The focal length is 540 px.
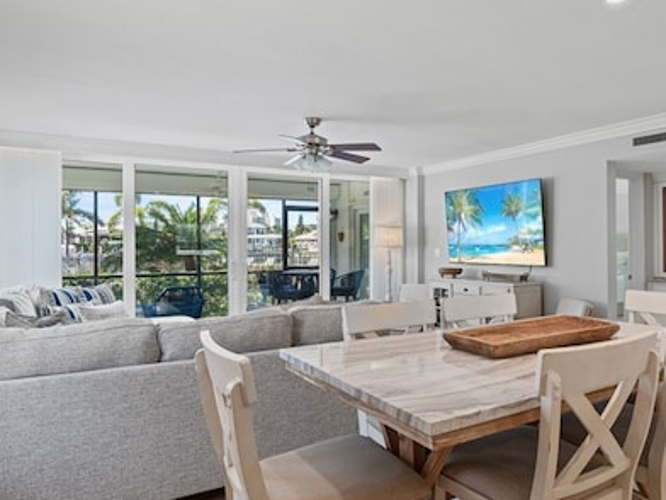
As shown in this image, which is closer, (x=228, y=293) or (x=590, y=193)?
(x=590, y=193)

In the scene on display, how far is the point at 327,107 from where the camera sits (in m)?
4.29

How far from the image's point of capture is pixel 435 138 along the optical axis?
5360 millimetres

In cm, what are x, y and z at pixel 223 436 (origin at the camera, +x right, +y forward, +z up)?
(-30, 158, -52)

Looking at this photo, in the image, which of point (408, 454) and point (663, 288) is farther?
point (663, 288)

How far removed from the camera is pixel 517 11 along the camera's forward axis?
243cm

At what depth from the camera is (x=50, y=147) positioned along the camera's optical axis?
5803 millimetres

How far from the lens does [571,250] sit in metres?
5.15

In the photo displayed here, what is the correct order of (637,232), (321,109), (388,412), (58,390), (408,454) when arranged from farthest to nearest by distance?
(637,232) > (321,109) > (58,390) > (408,454) > (388,412)

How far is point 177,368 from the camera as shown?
102 inches

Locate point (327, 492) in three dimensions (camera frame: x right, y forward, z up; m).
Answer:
(-0.01, 1.48, -0.66)

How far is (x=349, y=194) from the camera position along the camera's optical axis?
7386 mm

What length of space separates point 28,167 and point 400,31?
4.43 meters

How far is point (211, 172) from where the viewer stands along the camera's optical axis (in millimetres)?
6607

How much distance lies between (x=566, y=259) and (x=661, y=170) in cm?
183

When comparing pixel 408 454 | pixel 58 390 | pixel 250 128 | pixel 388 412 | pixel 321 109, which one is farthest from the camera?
pixel 250 128

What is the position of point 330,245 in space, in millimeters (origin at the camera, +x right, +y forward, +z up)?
(-4, 7177, 56)

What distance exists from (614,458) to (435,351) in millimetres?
742

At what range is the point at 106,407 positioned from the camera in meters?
2.45

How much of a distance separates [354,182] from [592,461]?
607 centimetres

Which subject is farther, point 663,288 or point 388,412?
point 663,288

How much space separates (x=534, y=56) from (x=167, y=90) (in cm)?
252

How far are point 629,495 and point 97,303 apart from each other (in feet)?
15.4
